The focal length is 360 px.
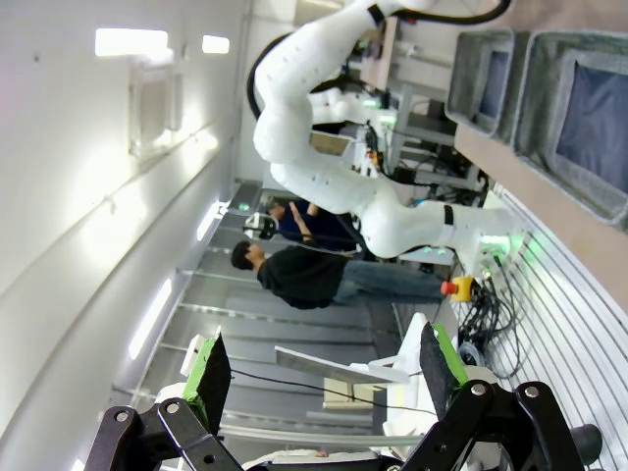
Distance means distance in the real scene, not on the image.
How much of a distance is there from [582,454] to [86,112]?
287.0 centimetres

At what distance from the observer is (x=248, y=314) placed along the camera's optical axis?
406.7cm

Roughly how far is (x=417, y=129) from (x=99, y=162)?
223.1 centimetres

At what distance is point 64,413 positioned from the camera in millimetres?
1961

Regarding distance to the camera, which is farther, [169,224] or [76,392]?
[169,224]

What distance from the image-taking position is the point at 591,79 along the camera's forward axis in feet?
1.240

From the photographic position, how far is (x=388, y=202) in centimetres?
80.0

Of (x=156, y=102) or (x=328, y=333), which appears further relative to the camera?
(x=328, y=333)

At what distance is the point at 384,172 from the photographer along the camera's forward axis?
2.419m

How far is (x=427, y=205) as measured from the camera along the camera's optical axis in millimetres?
850

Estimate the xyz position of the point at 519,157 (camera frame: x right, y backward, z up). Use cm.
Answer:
(33.3, -49.8, 13.8)

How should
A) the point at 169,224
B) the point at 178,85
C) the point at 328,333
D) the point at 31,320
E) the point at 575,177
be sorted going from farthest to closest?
1. the point at 328,333
2. the point at 169,224
3. the point at 178,85
4. the point at 31,320
5. the point at 575,177

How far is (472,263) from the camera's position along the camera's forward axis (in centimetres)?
88.7

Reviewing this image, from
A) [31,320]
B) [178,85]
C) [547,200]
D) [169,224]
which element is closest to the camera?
[547,200]

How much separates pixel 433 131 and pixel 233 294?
297.4 cm

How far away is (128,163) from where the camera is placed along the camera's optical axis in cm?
264.6

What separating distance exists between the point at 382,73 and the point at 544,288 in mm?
1756

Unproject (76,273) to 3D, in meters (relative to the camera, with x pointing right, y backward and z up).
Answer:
(-1.681, -2.171, -0.213)

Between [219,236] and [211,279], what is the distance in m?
0.742

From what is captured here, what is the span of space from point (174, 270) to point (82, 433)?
6.839 ft

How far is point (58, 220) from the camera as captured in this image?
1.908 m

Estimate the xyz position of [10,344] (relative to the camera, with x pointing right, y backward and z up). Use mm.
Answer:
(-1765, -1493, -594)

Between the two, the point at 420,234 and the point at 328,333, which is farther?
the point at 328,333
